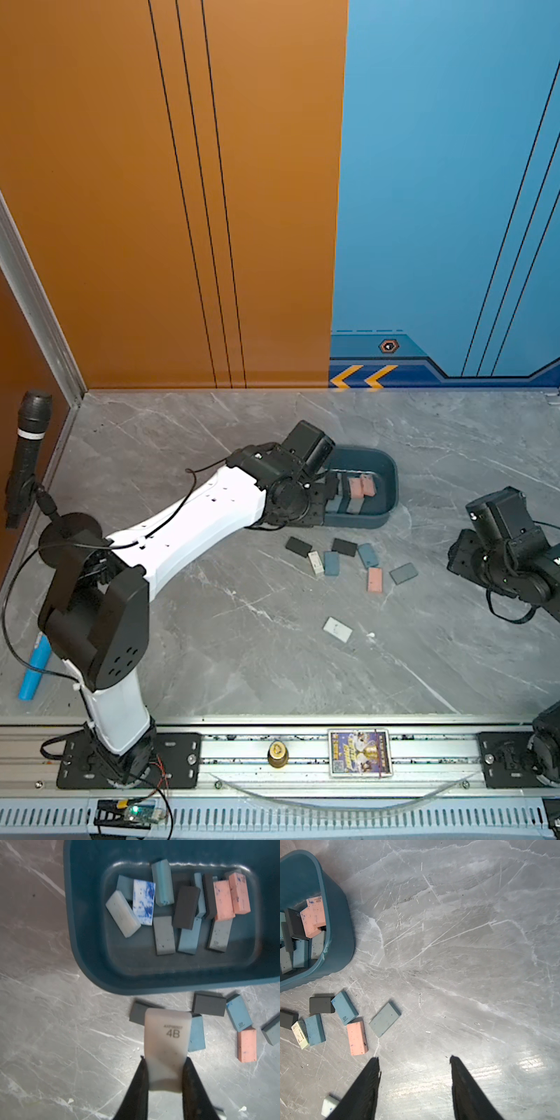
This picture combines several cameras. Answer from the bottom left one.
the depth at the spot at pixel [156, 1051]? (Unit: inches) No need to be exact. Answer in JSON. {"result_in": 3}
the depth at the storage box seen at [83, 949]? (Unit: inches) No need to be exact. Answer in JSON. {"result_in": 6}
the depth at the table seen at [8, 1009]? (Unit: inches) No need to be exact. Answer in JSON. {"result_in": 9}
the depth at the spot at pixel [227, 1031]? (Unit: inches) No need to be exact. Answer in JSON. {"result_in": 8}
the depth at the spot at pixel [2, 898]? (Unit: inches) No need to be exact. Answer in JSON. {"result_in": 8}
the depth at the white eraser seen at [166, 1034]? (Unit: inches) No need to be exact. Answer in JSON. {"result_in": 3}
